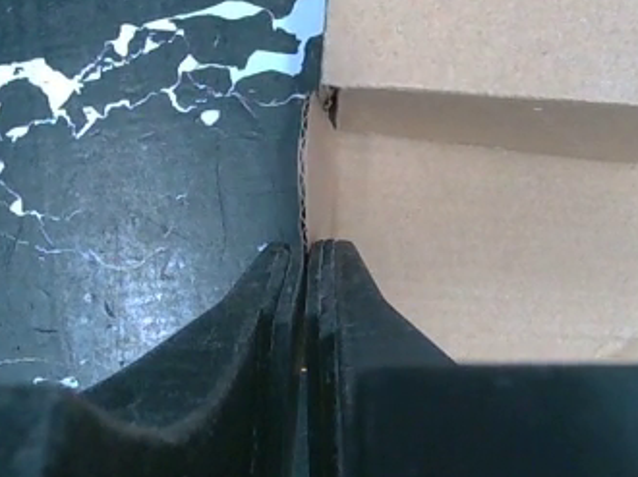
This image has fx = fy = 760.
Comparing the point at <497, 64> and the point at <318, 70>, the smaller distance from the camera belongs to the point at <497, 64>.
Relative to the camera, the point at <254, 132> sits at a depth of 18.6 cm.
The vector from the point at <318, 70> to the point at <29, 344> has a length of 9.7 cm.
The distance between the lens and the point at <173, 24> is 18.4 cm.
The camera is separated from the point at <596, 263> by 17.7 cm.
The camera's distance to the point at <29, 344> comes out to 18.9 cm.
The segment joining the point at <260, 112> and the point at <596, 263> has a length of 8.8 cm.
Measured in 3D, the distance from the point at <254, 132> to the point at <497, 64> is 7.7 cm.
